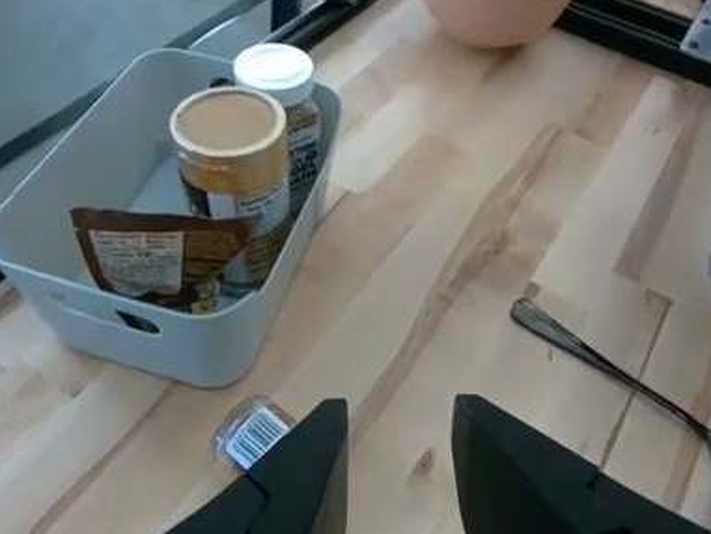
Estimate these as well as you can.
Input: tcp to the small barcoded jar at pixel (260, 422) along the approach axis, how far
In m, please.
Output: Roughly 0.156 m
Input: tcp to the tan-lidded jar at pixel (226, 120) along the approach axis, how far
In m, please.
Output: Roughly 0.222 m
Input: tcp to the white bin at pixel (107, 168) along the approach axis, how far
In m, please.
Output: Roughly 0.290 m
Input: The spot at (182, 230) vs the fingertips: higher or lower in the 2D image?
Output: Higher
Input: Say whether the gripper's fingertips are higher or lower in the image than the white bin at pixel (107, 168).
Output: Lower
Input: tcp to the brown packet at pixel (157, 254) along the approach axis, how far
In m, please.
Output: Roughly 0.179 m
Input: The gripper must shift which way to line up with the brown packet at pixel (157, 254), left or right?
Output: Left
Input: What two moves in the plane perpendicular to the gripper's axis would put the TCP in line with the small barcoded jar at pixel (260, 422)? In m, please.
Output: Left 0.052 m; down 0.091 m
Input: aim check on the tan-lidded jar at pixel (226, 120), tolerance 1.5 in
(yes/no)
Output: No
